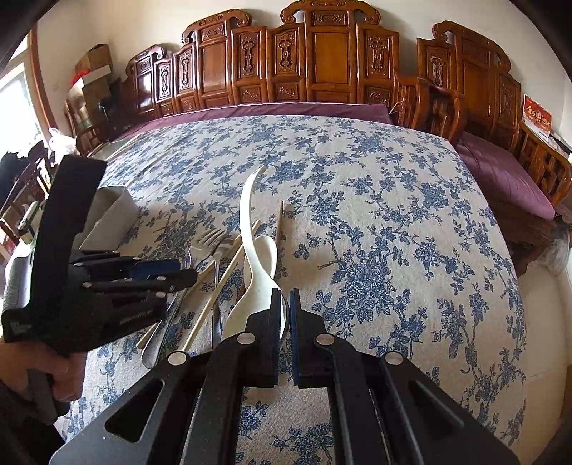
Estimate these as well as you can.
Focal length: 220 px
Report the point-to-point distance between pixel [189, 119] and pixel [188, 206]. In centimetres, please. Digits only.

103.4

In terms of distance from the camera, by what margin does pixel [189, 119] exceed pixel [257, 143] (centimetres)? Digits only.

60.1

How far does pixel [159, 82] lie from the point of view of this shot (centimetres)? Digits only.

111.9

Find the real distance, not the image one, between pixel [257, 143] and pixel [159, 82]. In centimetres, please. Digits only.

149.3

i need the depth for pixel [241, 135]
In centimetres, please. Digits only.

45.3

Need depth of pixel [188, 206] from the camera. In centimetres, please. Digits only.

29.9

